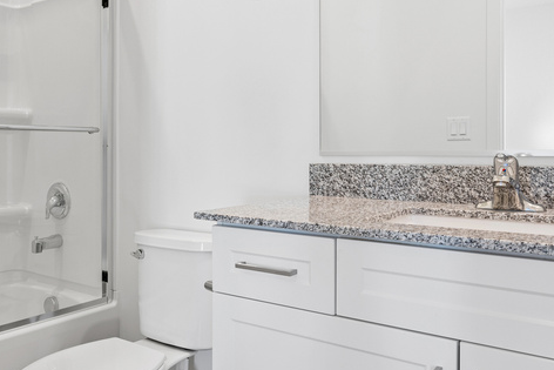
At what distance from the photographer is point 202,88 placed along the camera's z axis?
202 cm

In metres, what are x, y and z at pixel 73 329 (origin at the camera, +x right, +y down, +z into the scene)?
(-0.79, 0.55, 2.13)

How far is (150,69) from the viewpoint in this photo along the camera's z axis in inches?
85.6

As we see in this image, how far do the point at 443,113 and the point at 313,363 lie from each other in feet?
2.55

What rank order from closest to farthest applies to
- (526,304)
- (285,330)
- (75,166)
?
1. (526,304)
2. (285,330)
3. (75,166)

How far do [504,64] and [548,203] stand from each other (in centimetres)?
37

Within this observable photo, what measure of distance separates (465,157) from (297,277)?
0.63 m

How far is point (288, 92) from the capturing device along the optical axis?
5.99ft

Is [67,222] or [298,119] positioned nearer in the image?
[298,119]

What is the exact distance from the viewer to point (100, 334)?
2.24 meters

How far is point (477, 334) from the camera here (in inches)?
40.1

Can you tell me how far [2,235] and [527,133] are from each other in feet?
5.74

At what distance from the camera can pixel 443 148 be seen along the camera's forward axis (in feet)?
5.15

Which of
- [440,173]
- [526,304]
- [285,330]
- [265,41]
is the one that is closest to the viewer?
[526,304]

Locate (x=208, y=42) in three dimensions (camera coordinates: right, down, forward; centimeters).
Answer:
(-26, -52, 199)

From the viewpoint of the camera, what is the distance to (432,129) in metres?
1.59

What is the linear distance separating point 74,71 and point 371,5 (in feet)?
4.00

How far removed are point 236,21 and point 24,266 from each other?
1.21m

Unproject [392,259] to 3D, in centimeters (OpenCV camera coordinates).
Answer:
(22, 14, 110)

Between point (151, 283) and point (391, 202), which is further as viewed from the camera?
point (151, 283)

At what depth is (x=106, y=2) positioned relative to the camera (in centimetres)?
226

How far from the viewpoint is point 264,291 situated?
1.26m

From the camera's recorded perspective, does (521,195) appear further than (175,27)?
No
